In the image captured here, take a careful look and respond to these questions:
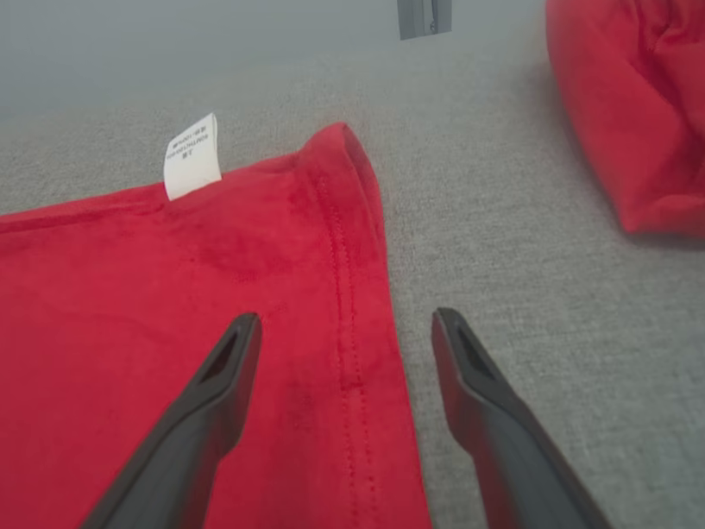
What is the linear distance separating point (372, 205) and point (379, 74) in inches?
5.29

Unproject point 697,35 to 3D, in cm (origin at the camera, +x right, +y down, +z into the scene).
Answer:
(14.1, -9.4, 17.7)

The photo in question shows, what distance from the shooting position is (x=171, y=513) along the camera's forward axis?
60 millimetres

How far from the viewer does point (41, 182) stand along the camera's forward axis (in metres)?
0.232

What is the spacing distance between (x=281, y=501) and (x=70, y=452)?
2.57 inches

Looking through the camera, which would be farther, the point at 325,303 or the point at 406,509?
the point at 325,303

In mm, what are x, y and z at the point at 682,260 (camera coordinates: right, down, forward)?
(105, -1, 137)

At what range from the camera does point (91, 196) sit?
212 mm

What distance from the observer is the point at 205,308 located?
0.471ft

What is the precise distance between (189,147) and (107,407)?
0.104m

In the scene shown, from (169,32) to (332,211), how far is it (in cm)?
53.9

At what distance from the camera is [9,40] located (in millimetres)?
546

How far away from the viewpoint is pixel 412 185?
177mm

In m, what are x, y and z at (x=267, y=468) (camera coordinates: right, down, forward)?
(-0.022, 0.052, 0.105)

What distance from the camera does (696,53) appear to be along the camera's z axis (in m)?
0.154

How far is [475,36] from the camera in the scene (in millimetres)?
271

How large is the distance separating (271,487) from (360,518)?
0.023 metres

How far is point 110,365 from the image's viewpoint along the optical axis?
134 millimetres

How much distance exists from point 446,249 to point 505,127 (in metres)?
0.081

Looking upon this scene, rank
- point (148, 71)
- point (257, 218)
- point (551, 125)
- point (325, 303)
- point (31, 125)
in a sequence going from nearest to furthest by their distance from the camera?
point (325, 303), point (257, 218), point (551, 125), point (31, 125), point (148, 71)

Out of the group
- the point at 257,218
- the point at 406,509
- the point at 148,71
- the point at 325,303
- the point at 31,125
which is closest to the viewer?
the point at 406,509

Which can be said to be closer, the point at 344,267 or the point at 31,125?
the point at 344,267

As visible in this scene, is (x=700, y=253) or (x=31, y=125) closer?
(x=700, y=253)
